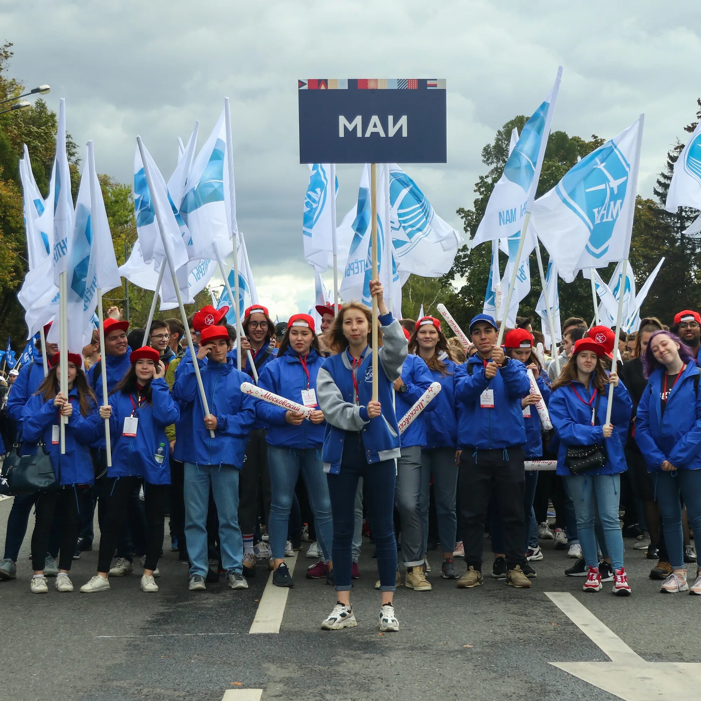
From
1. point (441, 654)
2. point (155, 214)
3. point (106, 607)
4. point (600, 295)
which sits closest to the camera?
point (441, 654)

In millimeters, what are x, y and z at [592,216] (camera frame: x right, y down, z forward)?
(2178, -1207, 8953)

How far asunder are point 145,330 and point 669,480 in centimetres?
473

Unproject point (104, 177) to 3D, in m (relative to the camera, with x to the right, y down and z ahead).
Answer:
(-16.24, -11.47, 65.81)

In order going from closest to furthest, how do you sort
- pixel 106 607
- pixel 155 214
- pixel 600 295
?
pixel 106 607
pixel 155 214
pixel 600 295

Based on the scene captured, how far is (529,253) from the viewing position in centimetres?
1233

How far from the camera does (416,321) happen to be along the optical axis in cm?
1029

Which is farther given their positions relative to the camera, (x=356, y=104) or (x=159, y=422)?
(x=159, y=422)

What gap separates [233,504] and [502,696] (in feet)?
11.3

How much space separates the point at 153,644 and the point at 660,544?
4.40 metres

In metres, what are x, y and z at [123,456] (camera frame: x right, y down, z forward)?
(-1.75, 0.82, 7.68)

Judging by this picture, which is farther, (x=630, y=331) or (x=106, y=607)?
(x=630, y=331)

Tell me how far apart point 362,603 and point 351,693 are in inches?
83.7

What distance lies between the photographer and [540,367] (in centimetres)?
919

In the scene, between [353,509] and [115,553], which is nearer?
[353,509]

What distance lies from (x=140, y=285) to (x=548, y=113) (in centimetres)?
505

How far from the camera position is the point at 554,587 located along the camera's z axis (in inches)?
301

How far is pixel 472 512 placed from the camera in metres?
7.70

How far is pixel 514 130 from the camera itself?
1423 cm

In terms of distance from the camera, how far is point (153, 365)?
788 cm

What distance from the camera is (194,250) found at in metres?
9.81

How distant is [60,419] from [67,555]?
3.51 feet

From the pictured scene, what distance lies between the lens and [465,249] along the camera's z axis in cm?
4900
